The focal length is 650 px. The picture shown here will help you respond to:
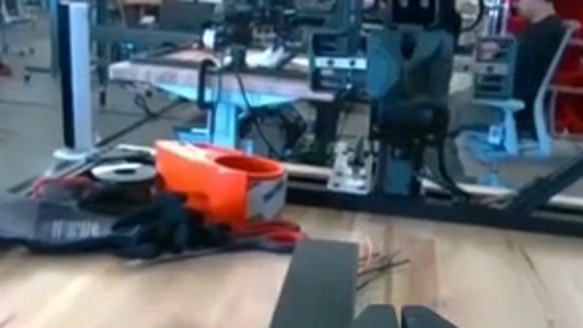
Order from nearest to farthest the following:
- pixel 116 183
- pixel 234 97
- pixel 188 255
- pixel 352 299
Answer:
pixel 352 299, pixel 188 255, pixel 116 183, pixel 234 97

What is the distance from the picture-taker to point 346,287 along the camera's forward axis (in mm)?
448

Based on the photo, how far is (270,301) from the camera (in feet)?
1.727

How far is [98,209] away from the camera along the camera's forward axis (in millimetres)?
662

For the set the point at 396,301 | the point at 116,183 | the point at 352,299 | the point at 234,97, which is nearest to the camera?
the point at 352,299

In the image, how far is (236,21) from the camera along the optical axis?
260.3 centimetres

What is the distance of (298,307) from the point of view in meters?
0.415

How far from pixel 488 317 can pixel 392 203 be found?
0.254m

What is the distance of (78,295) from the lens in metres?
0.522

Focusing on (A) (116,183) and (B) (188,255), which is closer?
(B) (188,255)

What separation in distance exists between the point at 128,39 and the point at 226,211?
3.160 meters

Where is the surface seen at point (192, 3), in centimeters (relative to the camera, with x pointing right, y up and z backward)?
(-54.4, 89.2, -377.2)

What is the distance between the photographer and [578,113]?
348.2cm

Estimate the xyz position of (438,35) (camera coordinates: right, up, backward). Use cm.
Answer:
(12.9, 11.1, -56.7)

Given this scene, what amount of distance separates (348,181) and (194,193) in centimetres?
19.0

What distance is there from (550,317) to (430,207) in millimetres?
243

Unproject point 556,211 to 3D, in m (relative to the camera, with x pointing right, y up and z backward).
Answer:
(0.317, -0.056, -0.750)

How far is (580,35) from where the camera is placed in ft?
11.250

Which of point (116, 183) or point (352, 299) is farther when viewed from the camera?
point (116, 183)

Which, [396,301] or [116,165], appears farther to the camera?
[116,165]

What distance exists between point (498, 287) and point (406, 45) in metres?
0.233

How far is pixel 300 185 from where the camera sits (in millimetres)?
777

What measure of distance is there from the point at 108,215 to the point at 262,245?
0.504 feet
